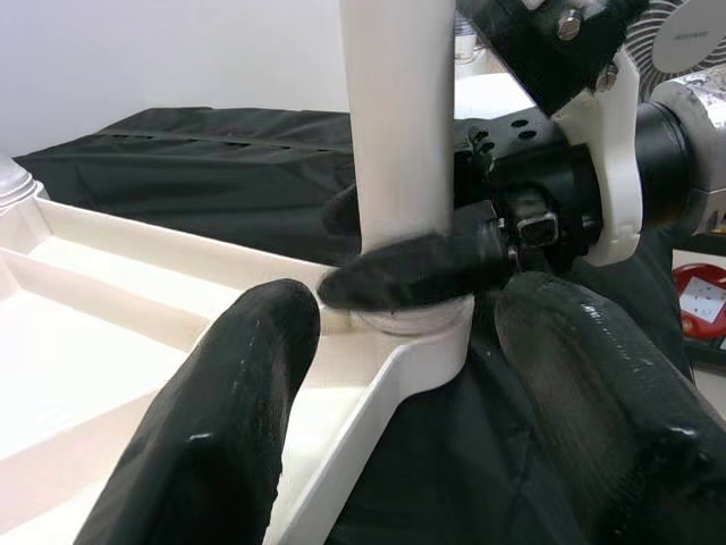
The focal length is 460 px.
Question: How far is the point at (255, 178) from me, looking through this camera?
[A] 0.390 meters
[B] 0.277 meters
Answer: A

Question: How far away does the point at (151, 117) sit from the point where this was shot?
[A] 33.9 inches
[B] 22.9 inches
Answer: B

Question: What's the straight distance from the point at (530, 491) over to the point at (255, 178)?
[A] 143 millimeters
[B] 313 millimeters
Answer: B

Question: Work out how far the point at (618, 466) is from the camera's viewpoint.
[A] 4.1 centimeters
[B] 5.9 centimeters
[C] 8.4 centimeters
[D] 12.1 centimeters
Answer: B

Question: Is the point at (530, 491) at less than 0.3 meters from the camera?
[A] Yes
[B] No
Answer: A

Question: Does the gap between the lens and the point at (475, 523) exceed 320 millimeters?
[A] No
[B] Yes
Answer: A

